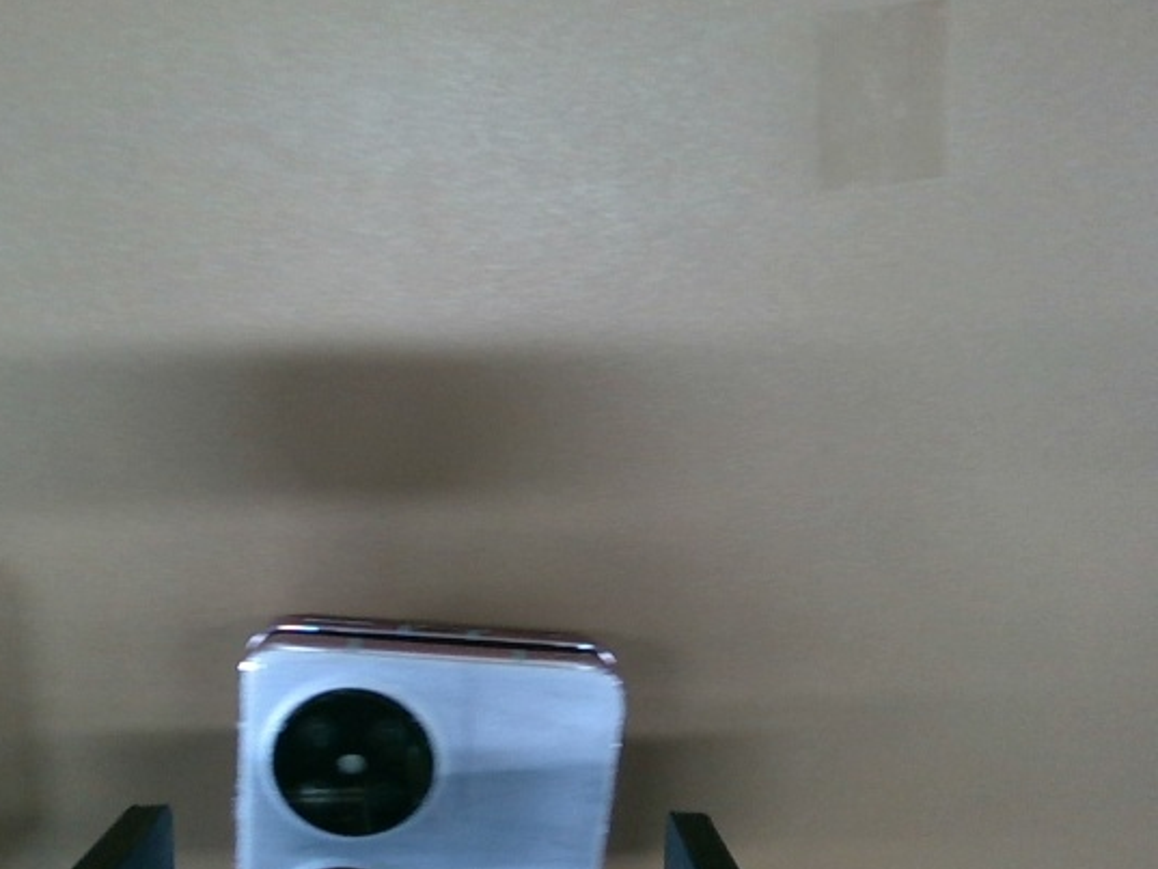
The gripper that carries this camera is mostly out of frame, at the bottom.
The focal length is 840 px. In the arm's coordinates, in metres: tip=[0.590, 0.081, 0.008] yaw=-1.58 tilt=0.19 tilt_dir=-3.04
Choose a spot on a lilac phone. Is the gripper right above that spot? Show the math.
Lilac phone: pixel (425, 839)
Going straight down, the gripper lands at: (422, 822)
Error right in the picture ≈ 0.000 m
Error up in the picture ≈ -0.004 m
Picture right, in the arm's axes = (cos(yaw), sin(yaw)) = (cos(-1.58), sin(-1.58)) = (-0.009, -1.000)
Picture up, in the arm's axes = (-sin(yaw), cos(yaw)) = (1.000, -0.009)
Move = error right * picture right + error up * picture up = 0.000 * (-0.009, -1.000) + (-0.004) * (1.000, -0.009) = (-0.004, 0.000) m
Goal = tip + move = (0.590, 0.081) + (-0.004, 0.000) = (0.586, 0.081) m
Length of the move = sqrt((-0.004)^2 + 0.000^2) = 0.004 m
Lined up (within 0.02 m)? 0.004 < 0.02, so yes
